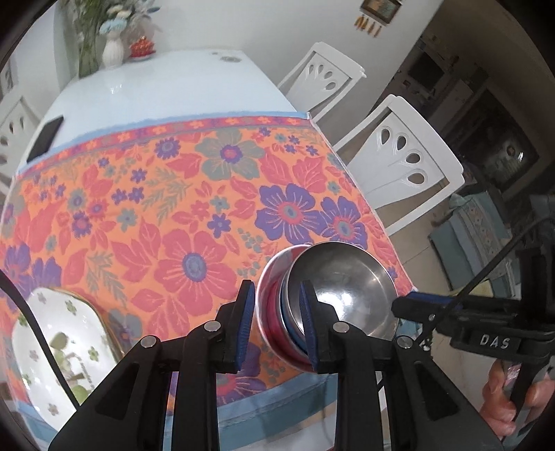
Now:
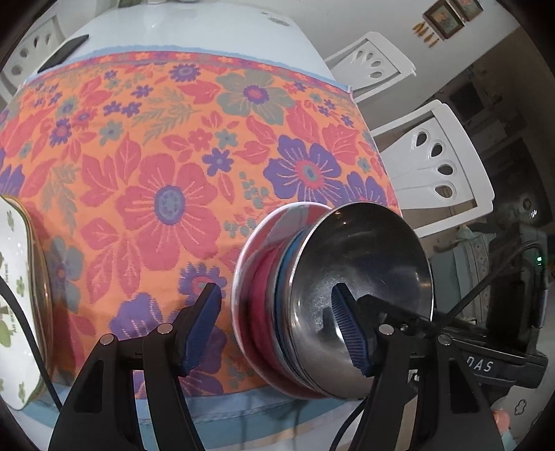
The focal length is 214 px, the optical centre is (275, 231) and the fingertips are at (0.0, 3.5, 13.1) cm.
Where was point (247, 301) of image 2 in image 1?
[266, 320]
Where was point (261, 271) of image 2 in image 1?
[269, 301]
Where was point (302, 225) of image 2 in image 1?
[289, 263]
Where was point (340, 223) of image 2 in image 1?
[313, 257]
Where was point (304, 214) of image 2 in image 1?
[289, 255]
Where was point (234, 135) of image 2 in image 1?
[224, 198]
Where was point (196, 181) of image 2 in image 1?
[208, 245]
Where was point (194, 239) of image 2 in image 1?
[220, 287]
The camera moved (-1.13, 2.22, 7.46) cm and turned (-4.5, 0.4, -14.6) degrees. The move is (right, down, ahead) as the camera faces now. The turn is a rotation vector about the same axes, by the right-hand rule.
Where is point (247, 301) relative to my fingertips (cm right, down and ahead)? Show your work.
In image 1: (266, 320)
Lens distortion: small
With the camera's turn undone = (266, 320) rotated by (4.5, -0.4, 14.6) degrees = (245, 296)
Parallax in y = 296 − 301 = -5 px, too small to triangulate
Estimated depth ≈ 11.1 cm
Right of the camera ≈ -1.5 cm
Down from the camera ≈ 3.8 cm
From the fingertips = (right, down, depth) − fingertips = (-1.5, 3.8, 11.1) − (0.0, 3.5, 13.1) = (-1.5, 0.3, -2.0) cm
Between the fingers? yes
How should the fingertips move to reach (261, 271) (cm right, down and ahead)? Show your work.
In image 1: (269, 301)
Lens distortion: small
With the camera's turn undone = (269, 301) rotated by (4.5, -0.4, 14.6) degrees = (253, 279)
Parallax in x = 253 − 261 = -8 px, too small to triangulate
Estimated depth ≈ 11.4 cm
Right of the camera = (x − centre x) × depth ÷ focal length = (261 − 275) × 11.4 ÷ 214 = -0.7 cm
Down from the camera = (y − centre y) × depth ÷ focal length = (271 − 231) × 11.4 ÷ 214 = 2.1 cm
From the fingertips = (right, down, depth) − fingertips = (-0.7, 2.1, 11.4) − (0.0, 3.5, 13.1) = (-0.7, -1.4, -1.7) cm
Between the fingers? maybe
